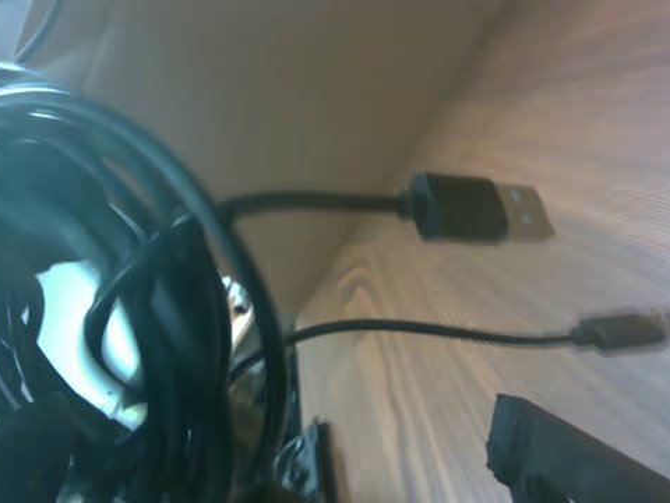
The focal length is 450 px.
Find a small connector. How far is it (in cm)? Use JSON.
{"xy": [614, 333], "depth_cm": 28.0}
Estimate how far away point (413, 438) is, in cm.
40.9
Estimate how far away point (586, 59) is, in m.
0.460
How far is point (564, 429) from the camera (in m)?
0.075
